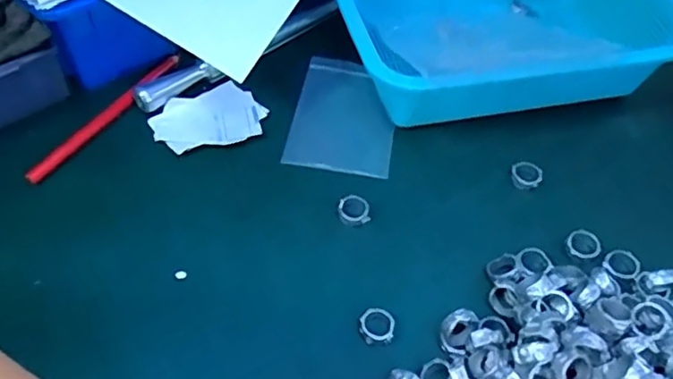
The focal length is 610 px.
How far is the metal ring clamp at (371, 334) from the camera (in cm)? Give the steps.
Edge pixels: (358, 326), (395, 326)
Physical size ~ 2.2 cm
Size in the image = 395 - 358 = 37 px
Distance from the camera = focal length * physical size / size in the image = 610 * 2.2 / 37 = 36.3 cm
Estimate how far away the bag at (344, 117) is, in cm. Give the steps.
Edge pixels: (350, 61), (333, 171)
Physical size ~ 8.9 cm
Size in the image = sqrt((350 - 333)**2 + (171 - 61)**2) = 111 px
Distance from the camera = focal length * physical size / size in the image = 610 * 8.9 / 111 = 48.9 cm
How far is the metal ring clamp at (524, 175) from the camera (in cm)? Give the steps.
Edge pixels: (510, 175), (543, 175)
Physical size ~ 2.4 cm
Size in the image = 543 - 510 = 33 px
Distance from the camera = focal length * physical size / size in the image = 610 * 2.4 / 33 = 44.4 cm
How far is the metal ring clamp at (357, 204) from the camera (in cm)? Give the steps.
Edge pixels: (337, 210), (369, 210)
Physical size ~ 2.2 cm
Size in the image = 369 - 337 = 32 px
Distance from the camera = focal length * physical size / size in the image = 610 * 2.2 / 32 = 41.9 cm
